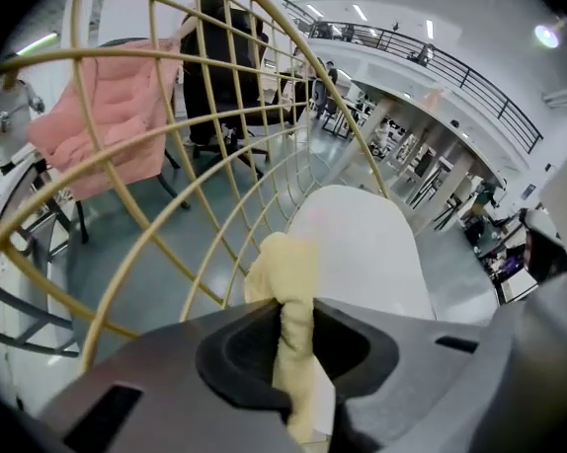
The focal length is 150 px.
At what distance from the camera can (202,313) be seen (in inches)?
21.19

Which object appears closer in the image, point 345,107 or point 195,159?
point 345,107

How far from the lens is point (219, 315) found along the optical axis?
6.9cm

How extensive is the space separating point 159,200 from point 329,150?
216.6 cm

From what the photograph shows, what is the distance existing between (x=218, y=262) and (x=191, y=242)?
0.578 ft

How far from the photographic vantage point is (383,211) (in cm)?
29.0

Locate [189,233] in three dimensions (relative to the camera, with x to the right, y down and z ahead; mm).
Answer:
(-487, 36, 702)

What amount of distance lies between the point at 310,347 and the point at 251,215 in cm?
83.8

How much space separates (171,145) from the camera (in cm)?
110.9

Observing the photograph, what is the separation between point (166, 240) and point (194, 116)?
0.727m

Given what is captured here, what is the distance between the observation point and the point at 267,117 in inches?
27.28

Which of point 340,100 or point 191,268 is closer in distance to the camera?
point 340,100

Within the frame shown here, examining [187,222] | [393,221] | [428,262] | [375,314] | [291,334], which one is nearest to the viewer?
[375,314]

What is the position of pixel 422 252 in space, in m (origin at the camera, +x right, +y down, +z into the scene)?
(1.311, 0.249, 1.066)

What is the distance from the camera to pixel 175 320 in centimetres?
47.8

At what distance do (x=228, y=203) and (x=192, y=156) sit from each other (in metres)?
0.650

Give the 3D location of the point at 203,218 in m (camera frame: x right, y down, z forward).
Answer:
(-0.441, -0.043, 0.775)

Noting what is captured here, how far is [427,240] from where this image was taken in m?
1.222

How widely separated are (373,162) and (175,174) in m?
1.165

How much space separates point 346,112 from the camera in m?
0.233

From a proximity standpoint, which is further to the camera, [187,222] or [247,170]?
[247,170]

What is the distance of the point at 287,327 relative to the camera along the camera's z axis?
0.087 metres

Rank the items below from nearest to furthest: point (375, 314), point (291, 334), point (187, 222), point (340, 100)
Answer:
point (375, 314), point (291, 334), point (340, 100), point (187, 222)
